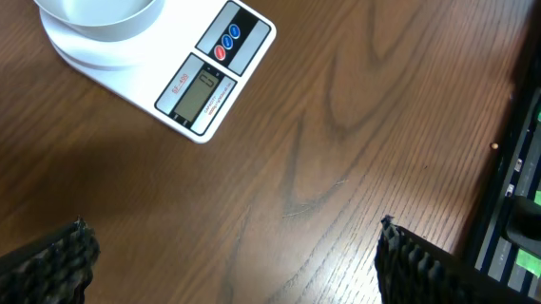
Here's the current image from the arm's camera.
Does the extended centerline of the gripper come within 1 in of the display located at (x=202, y=88)? (yes/no)
Answer:
No
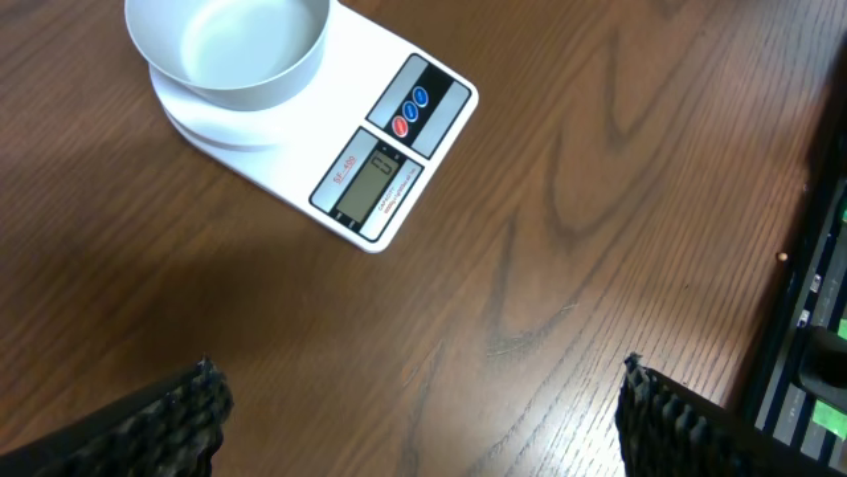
Does the extended centerline of the gripper come within 1 in of the display located at (x=375, y=176)? (yes/no)
Answer:
No
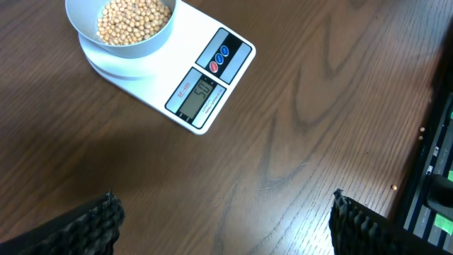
Does the extended centerline of the gripper come within 1 in of the scale located at (x=182, y=78)? (yes/no)
Answer:
No
